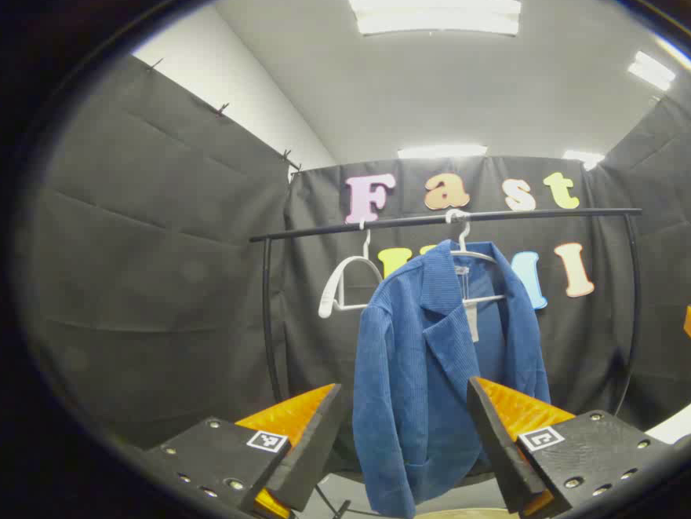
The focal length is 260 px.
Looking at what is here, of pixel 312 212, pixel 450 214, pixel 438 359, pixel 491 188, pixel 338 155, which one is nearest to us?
pixel 438 359

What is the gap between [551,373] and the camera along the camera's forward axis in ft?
2.420

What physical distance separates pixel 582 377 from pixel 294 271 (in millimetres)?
1576

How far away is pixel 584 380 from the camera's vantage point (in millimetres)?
618

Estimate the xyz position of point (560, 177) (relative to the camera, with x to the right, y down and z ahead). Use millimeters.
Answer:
(1058, -488, 853)

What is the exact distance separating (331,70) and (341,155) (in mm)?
1536

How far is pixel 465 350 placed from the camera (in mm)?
320

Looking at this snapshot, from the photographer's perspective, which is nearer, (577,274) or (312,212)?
(577,274)

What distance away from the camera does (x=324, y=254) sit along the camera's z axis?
49.96 inches

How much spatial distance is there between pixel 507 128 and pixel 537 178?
1546mm

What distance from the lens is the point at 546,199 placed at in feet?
3.017

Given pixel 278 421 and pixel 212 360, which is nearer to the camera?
pixel 278 421

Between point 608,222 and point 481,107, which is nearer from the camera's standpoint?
point 608,222

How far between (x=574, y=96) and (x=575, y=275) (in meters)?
1.989

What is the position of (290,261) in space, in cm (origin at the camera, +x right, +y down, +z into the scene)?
(-29.3, 1.5, 130.5)

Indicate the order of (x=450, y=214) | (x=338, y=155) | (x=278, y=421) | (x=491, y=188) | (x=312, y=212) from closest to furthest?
(x=278, y=421)
(x=450, y=214)
(x=491, y=188)
(x=312, y=212)
(x=338, y=155)

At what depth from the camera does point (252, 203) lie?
125.6cm

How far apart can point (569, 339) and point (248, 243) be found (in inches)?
64.32

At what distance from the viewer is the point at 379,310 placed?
0.343 meters

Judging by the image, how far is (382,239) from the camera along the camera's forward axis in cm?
123.6

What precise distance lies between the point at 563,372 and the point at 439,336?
1015 mm

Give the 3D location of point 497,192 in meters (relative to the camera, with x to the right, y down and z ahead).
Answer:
(0.798, -0.414, 1.117)

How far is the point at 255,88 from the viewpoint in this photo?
1505 millimetres
